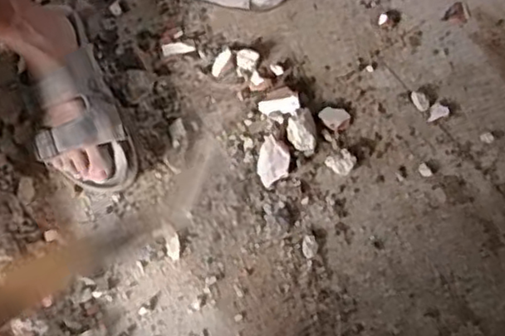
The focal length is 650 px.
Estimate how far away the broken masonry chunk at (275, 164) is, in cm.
79.2
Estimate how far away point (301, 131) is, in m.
0.791
